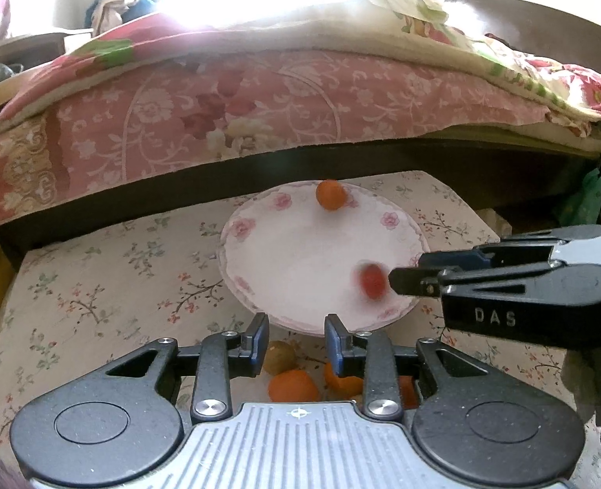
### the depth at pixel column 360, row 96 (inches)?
12.6

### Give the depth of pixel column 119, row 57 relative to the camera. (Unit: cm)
20.3

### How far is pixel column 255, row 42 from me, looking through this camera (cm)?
25.3

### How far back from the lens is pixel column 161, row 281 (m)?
0.249

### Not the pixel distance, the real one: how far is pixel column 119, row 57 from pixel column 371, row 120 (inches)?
11.8

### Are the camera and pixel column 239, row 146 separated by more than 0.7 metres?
No.

